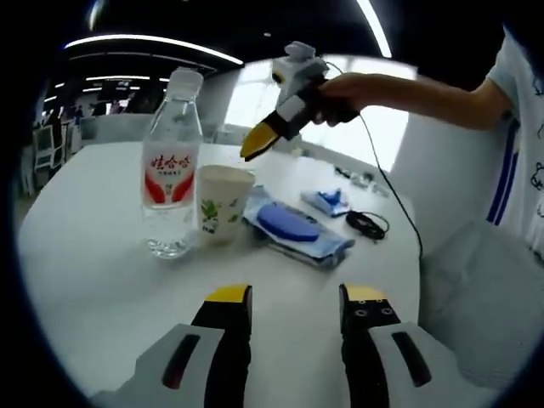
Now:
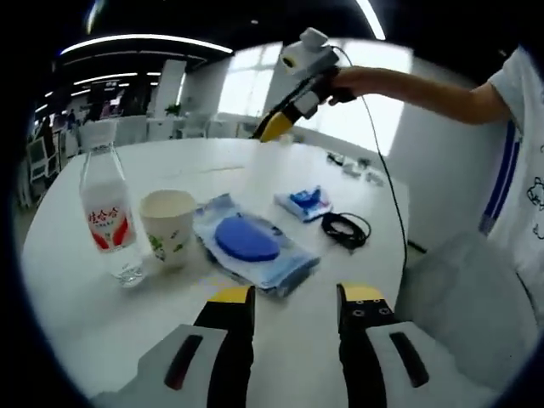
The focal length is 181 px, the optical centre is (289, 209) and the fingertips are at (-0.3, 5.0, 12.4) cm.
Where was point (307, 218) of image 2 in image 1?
[333, 213]
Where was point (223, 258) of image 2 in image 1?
[272, 235]
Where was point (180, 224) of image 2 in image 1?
[241, 193]
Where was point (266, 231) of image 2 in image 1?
[302, 219]
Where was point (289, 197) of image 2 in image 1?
[317, 194]
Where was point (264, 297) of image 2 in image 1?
[313, 268]
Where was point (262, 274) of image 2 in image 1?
[309, 251]
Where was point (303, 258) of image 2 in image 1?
[341, 241]
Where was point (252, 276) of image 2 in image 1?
[302, 251]
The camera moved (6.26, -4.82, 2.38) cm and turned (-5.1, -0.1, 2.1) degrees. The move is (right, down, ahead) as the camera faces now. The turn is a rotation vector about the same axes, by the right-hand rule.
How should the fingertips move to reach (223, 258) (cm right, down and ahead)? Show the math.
Same point in image 1: (272, 235)
Lens distortion: too large to triangulate
Depth by eye ≈ 21.2 cm
Right of the camera ≈ -8.3 cm
Down from the camera ≈ 6.3 cm
From the fingertips = (right, down, depth) - fingertips = (-8.3, 6.3, 21.2) - (-0.3, 5.0, 12.4) = (-8.0, 1.3, 8.8) cm
Between the fingers? no
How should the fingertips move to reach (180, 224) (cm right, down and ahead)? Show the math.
Same point in image 1: (241, 193)
Lens distortion: too large to triangulate
Depth by eye ≈ 16.2 cm
Right of the camera ≈ -11.3 cm
Down from the camera ≈ 1.6 cm
From the fingertips = (right, down, depth) - fingertips = (-11.3, 1.6, 16.2) - (-0.3, 5.0, 12.4) = (-11.0, -3.4, 3.8) cm
Between the fingers? no
